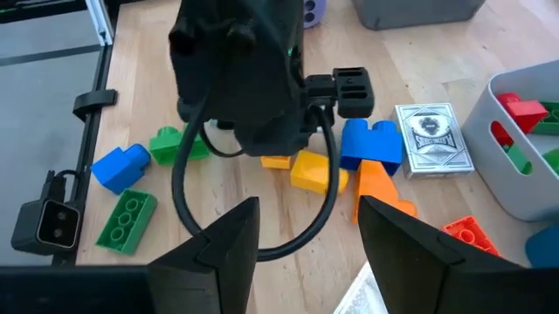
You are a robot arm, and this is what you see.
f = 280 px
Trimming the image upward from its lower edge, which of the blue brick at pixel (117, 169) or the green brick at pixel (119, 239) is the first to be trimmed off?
the green brick
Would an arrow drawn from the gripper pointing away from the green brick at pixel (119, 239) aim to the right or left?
right
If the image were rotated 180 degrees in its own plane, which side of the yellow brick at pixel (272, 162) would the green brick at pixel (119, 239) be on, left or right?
right
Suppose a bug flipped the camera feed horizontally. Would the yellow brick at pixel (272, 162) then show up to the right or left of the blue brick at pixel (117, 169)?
left
